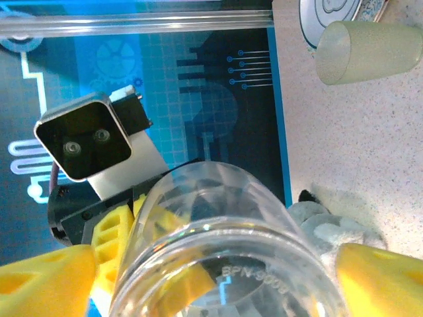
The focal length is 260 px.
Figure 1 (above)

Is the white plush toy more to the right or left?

Right.

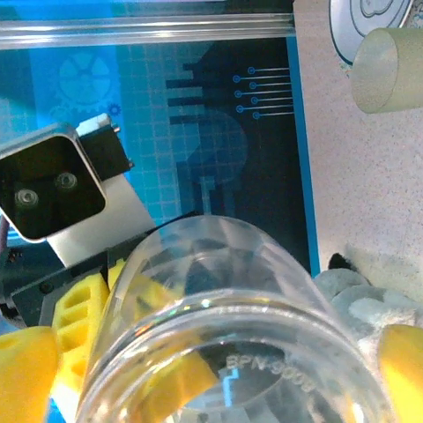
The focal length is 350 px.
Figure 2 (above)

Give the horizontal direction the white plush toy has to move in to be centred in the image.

Left.

